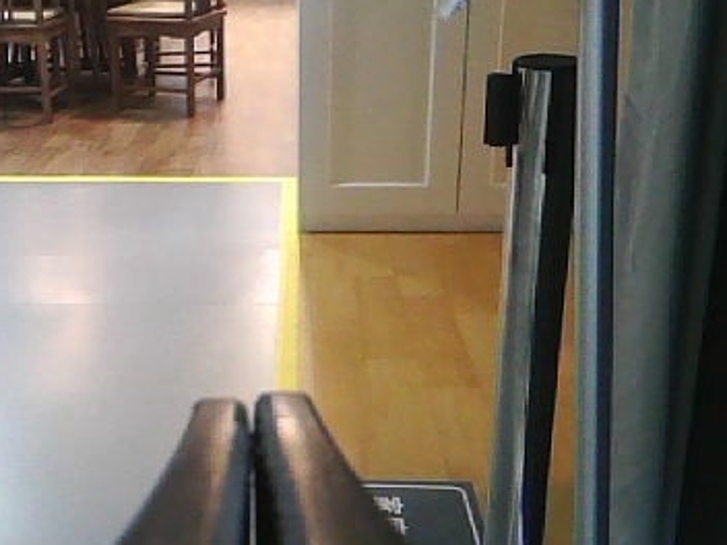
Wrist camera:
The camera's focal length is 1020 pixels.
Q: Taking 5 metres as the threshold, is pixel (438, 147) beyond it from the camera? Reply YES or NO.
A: NO.
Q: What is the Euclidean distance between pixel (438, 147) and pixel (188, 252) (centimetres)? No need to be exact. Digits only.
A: 74
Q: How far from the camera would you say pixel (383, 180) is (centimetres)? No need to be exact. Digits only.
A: 286
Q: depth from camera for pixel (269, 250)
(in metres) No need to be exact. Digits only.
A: 2.77
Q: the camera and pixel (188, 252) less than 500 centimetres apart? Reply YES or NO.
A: YES.
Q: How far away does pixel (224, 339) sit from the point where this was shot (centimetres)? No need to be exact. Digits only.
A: 230
